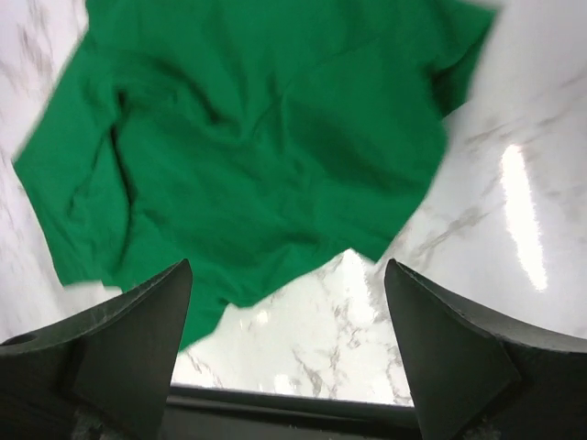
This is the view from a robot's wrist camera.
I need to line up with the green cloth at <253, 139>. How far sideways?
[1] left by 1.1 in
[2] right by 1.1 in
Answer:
1
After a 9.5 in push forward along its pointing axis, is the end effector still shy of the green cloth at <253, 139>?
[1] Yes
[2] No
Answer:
2
